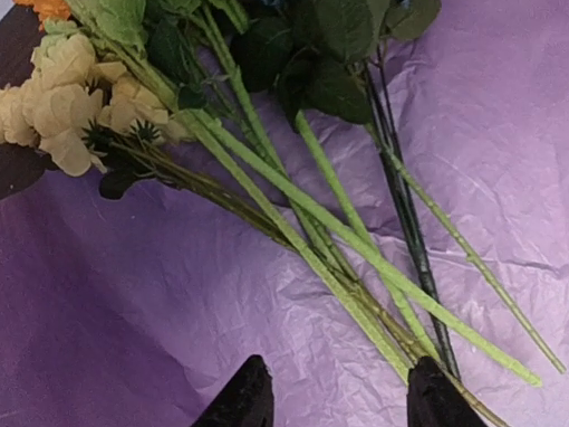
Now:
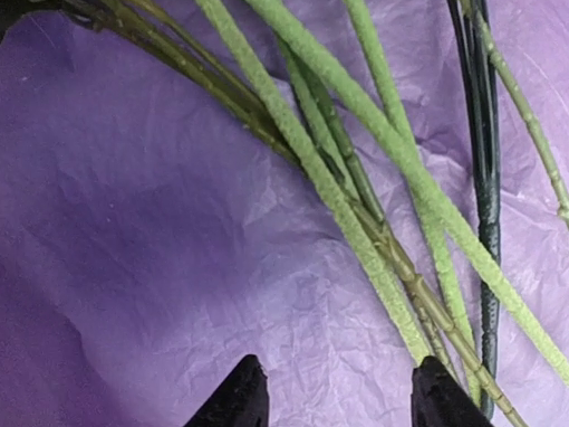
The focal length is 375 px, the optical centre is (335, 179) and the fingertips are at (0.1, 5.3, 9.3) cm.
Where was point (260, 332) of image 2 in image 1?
[293, 355]
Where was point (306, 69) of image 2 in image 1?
[298, 201]
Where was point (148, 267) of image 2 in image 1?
[223, 321]
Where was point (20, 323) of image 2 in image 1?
[150, 358]
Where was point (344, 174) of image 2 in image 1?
[327, 256]
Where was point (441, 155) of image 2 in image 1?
[388, 236]
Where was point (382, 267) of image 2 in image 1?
[356, 307]
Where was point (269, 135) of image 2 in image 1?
[282, 241]
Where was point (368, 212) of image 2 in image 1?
[345, 276]
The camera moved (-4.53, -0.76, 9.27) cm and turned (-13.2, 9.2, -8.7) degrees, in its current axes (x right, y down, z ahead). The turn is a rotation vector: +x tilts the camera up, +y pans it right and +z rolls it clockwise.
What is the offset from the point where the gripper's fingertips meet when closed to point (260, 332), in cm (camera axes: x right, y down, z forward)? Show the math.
In image 1: (293, 355)
Lens distortion: too large to triangulate
Estimated depth: about 12.9 cm
Right of the camera: about -2.8 cm
Down from the camera: about 5.6 cm
From the fingertips = (right, down, depth) - fingertips = (-2.8, 5.6, 12.9) - (0.1, 5.3, 9.3) = (-2.9, 0.3, 3.6) cm
Between the fingers? no
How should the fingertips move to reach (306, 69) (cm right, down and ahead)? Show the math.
In image 1: (298, 201)
Lens distortion: small
Corrected for the turn = (298, 201) rotated by (13.2, -9.2, 8.7) degrees = (238, 103)
Disparity in x = 238 - 306 = -68 px
Pixels from centre = 238 - 335 = -97 px
Depth = (focal length * move right - pixels from centre * move ahead) / disparity = (375 * (-4.53) - (-97) * 9.27) / (-68) = (-1698.75 - (-899.19)) / (-68) = -799.56 / (-68) = 11.8 cm
Right of the camera: about -1.0 cm
Down from the camera: about -3.6 cm
From the fingertips = (right, down, depth) - fingertips = (-1.0, -3.6, 11.8) - (0.1, 5.3, 9.3) = (-1.1, -8.9, 2.5) cm
Between the fingers? no
